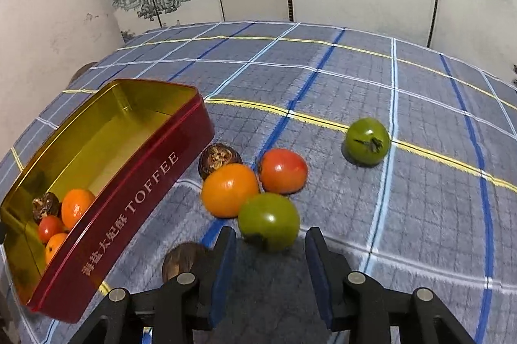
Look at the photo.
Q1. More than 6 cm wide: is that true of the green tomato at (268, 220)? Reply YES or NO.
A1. NO

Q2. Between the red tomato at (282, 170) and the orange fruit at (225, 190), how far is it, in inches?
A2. about 1.6 in

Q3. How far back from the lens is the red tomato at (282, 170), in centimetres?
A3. about 15.6 cm

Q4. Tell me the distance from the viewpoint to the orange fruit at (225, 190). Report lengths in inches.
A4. about 5.8 in

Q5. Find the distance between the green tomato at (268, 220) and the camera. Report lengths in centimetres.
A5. about 12.7 cm

